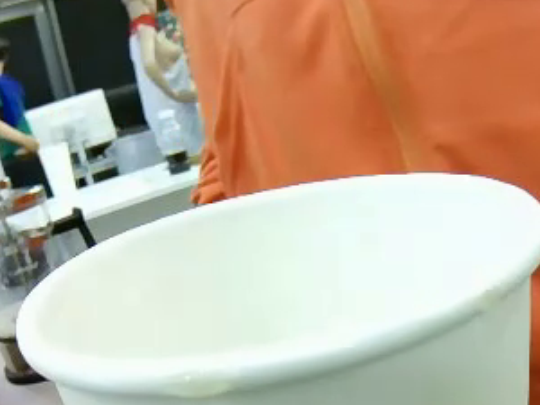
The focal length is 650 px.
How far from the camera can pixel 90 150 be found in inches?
206.73

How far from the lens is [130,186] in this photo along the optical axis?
186.4 cm

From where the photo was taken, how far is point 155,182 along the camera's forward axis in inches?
70.83

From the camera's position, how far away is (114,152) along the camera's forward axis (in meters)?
5.36

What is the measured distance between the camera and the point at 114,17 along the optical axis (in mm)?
6466

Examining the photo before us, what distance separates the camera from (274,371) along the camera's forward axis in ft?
0.21

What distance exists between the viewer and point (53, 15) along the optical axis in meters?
6.15

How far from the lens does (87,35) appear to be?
20.790 ft
